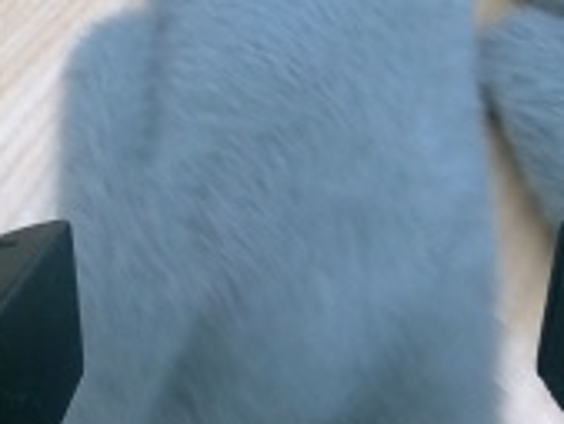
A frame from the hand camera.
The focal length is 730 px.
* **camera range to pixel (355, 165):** 174 mm
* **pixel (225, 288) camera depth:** 158 mm
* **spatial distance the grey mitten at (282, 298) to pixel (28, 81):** 87 mm
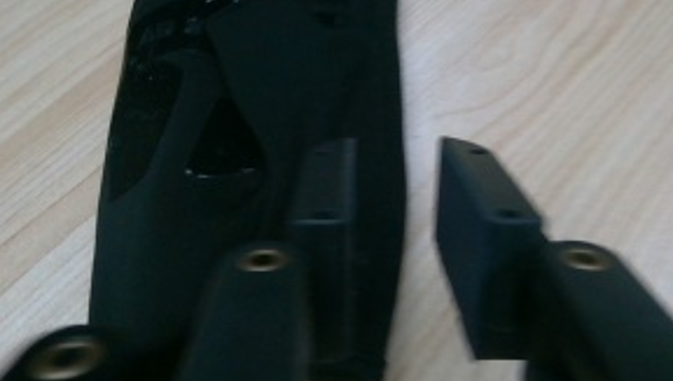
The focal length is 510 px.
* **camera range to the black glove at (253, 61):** 164 mm
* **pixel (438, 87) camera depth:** 172 mm
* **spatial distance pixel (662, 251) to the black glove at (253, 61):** 137 mm
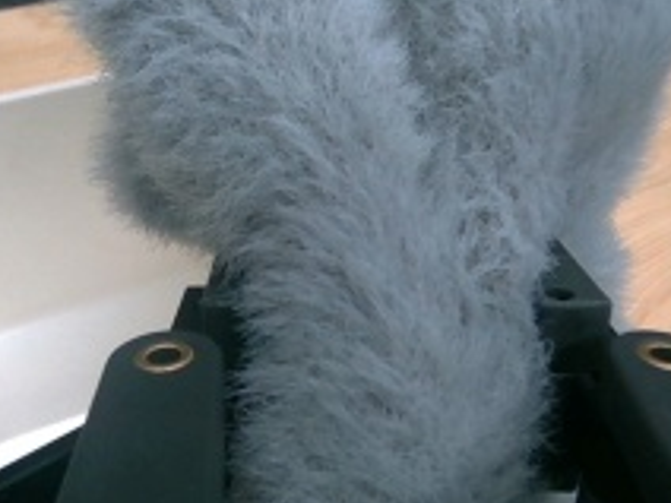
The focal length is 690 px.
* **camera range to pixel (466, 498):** 80 mm
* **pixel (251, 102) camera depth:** 83 mm
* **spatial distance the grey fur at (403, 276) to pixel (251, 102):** 28 mm
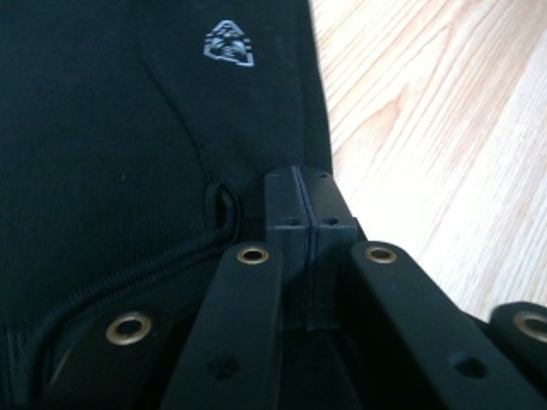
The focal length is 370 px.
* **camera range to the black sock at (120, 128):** 103 mm
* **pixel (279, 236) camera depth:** 83 mm
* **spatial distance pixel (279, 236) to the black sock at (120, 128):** 56 mm
